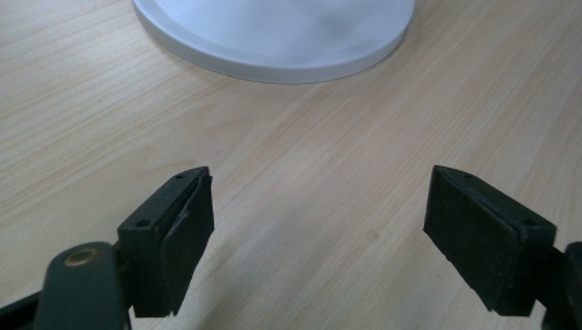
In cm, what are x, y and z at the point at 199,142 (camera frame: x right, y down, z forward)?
(-4.8, -1.2, 15.5)

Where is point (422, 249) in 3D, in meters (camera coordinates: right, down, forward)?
(0.061, 0.040, 0.139)

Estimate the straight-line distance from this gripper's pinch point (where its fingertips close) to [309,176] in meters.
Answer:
0.038

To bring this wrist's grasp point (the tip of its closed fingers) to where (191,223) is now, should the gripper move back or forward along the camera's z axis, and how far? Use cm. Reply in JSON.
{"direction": "back", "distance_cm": 3.2}

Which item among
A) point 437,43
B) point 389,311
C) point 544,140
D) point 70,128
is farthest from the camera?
point 437,43

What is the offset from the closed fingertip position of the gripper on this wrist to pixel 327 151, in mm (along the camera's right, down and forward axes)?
(10, -15, 47)

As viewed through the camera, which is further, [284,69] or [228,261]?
[284,69]

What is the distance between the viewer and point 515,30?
235 millimetres

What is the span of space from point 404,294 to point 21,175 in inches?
7.14

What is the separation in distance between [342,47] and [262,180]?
0.337 ft

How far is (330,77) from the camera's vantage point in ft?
0.604

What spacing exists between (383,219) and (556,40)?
22.5cm

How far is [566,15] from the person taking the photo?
0.253 metres

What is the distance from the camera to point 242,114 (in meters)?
0.166

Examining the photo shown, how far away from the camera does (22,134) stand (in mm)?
147

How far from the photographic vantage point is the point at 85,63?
0.566 ft

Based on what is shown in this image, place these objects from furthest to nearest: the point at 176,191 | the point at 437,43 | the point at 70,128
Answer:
the point at 437,43 > the point at 70,128 > the point at 176,191

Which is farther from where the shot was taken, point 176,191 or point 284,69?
point 284,69

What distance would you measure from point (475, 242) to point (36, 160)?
0.596 feet

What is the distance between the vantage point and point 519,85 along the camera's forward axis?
0.666 ft

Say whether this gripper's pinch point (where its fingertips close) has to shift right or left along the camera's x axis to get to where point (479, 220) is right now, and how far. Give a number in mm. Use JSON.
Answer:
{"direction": "right", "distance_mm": 37}

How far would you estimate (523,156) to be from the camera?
0.173 m

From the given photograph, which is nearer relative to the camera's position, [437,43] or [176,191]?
[176,191]

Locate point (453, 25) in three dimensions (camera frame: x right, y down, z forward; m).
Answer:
(0.126, -0.109, 0.230)

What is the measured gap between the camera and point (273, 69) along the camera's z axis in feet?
0.568

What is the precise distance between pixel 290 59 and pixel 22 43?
0.159 metres

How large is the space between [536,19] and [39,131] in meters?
0.359
